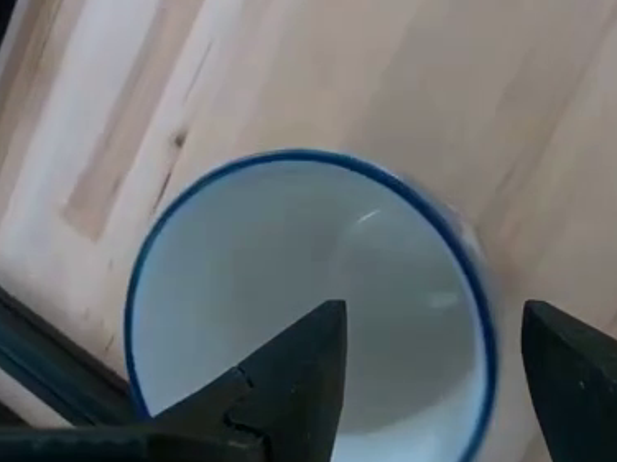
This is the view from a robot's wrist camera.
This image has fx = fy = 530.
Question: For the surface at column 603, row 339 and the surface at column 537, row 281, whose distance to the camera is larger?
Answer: the surface at column 537, row 281

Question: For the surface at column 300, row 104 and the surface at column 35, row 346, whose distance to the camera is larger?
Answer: the surface at column 35, row 346

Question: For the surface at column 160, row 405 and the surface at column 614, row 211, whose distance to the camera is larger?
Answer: the surface at column 614, row 211

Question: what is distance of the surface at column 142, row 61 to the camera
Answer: approximately 24.9 cm

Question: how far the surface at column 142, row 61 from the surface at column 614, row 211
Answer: approximately 20.7 cm

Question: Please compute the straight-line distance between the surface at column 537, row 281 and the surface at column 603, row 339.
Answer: approximately 11.4 cm

